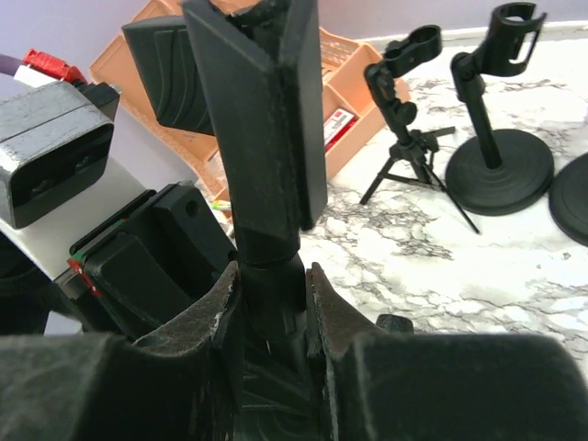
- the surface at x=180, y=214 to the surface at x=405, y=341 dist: 0.139 metres.
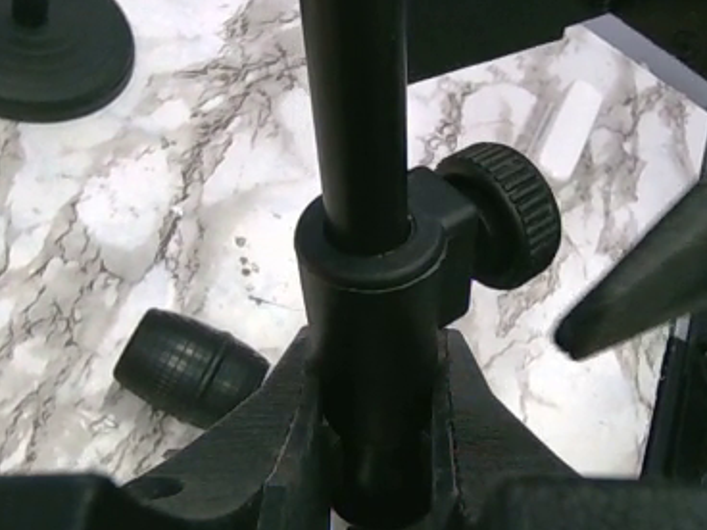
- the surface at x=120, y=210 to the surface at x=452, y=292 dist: 0.335 metres.
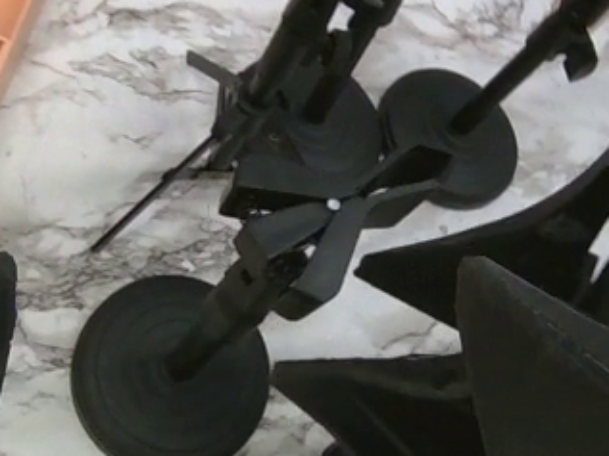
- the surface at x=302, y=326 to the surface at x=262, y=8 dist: 0.241 metres.
